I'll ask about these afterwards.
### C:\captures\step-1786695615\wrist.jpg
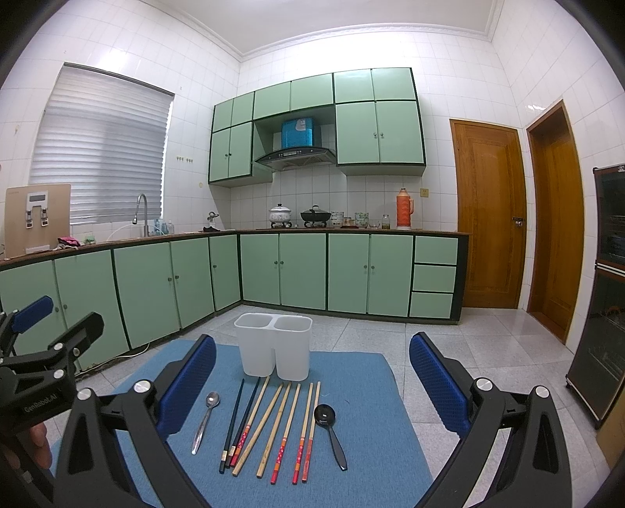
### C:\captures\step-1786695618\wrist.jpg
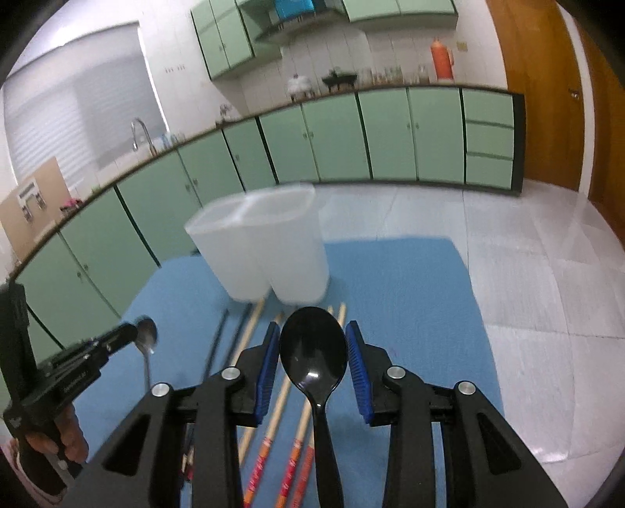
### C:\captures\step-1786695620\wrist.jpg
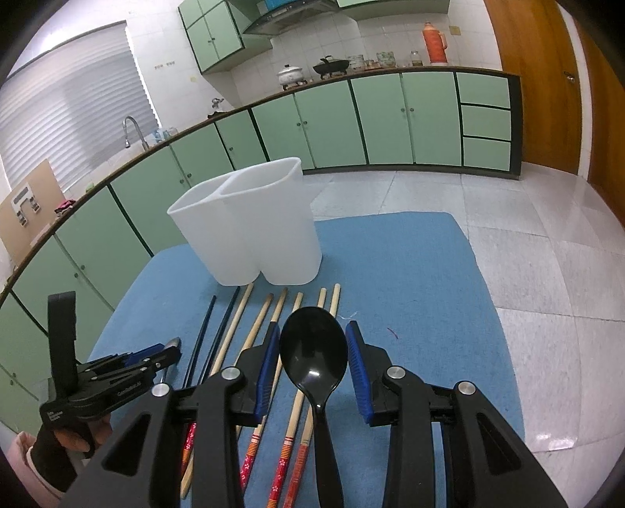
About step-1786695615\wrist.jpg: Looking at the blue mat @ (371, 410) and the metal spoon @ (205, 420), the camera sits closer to the metal spoon.
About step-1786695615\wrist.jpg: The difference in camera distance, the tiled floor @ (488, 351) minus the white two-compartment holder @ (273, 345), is 0.83 m.
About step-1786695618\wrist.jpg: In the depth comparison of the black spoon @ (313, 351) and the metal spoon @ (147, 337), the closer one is the black spoon.
